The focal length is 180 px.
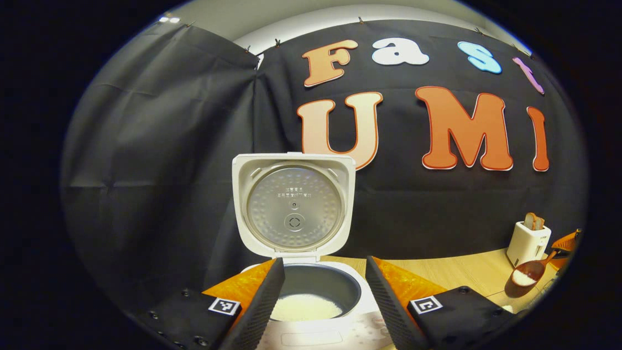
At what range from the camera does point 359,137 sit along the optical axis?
561 millimetres

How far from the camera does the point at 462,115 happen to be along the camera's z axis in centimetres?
37.5

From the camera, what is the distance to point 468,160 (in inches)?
15.29

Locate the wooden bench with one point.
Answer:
(466, 274)

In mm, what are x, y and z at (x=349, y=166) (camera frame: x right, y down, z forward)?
(74, -20, 339)

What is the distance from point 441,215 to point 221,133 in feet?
3.171

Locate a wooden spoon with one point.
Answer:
[529,272]

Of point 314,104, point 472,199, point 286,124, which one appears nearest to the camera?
point 472,199

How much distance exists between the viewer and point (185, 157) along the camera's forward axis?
0.561 m

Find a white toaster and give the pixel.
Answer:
(528, 242)

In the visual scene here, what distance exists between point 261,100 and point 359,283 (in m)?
1.004

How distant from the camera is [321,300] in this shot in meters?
0.311

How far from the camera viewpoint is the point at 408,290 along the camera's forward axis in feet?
0.245

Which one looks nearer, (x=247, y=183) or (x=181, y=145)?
(x=247, y=183)

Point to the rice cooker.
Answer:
(323,335)

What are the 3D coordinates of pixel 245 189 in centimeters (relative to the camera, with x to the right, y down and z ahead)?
(-13.4, 3.3, 34.1)

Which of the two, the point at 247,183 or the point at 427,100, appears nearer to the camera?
the point at 247,183

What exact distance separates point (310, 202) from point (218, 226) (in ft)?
1.704

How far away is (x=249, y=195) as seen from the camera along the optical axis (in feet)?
1.129

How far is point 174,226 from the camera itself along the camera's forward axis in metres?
0.486

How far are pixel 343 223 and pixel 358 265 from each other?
1.214ft
